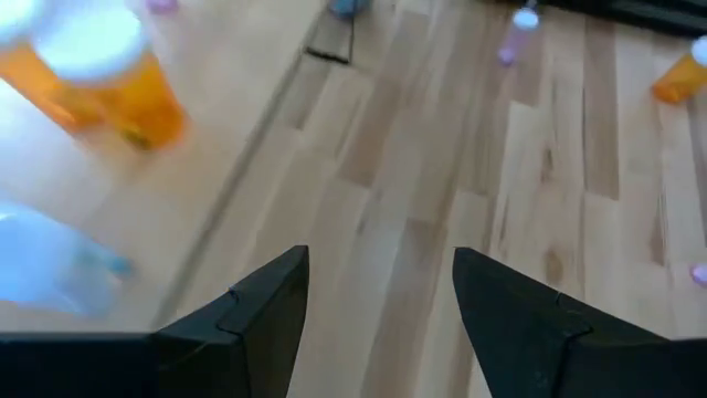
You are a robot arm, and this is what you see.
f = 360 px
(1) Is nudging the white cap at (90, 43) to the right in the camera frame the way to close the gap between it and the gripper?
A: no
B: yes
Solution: B: yes
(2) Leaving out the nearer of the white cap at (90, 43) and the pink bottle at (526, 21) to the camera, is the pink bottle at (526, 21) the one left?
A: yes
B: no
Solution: A: yes
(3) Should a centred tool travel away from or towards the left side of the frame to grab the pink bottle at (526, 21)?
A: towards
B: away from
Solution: B: away from
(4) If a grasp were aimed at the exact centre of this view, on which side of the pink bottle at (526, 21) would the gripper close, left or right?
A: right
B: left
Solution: B: left
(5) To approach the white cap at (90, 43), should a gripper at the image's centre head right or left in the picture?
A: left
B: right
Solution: A: left
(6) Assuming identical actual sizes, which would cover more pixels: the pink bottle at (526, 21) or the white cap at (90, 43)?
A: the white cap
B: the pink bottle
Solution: A: the white cap
